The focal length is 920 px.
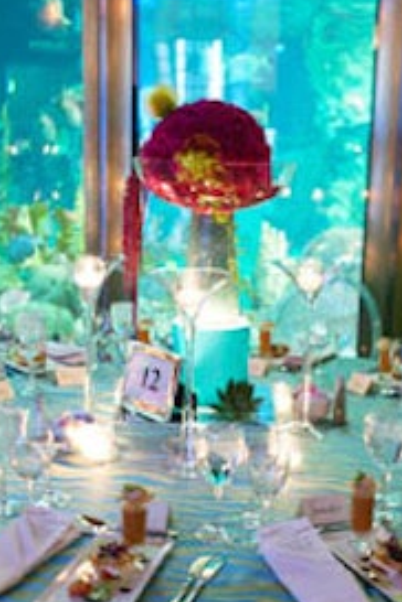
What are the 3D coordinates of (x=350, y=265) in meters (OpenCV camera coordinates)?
(0.74, -0.17, 4.58)

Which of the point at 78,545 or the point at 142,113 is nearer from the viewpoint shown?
the point at 78,545

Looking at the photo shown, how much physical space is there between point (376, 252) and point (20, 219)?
1892mm

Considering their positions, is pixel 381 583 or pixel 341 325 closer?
pixel 381 583

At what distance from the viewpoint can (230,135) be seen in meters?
2.49

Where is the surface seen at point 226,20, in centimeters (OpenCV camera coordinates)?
(12, -133, 454)

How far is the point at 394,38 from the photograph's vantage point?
436cm

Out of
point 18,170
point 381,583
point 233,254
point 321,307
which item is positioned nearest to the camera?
point 381,583

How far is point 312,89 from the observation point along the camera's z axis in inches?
179

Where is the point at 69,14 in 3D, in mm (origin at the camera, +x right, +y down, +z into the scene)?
(-644, -1399, 4704)

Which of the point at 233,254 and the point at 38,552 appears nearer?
the point at 38,552

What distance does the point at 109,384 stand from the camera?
2.81 metres

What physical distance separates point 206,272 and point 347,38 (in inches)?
96.8

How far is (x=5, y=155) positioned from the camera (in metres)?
4.99

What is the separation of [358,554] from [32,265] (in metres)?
3.56

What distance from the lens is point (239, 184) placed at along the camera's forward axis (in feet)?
8.23

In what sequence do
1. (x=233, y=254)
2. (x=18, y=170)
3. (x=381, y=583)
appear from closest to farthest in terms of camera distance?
(x=381, y=583), (x=233, y=254), (x=18, y=170)

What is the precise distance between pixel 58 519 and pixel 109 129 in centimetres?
309

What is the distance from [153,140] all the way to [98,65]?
2238mm

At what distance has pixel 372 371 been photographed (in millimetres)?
3019

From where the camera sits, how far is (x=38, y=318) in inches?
119

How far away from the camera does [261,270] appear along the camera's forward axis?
15.6ft

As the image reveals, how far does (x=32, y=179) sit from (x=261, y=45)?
4.52 ft
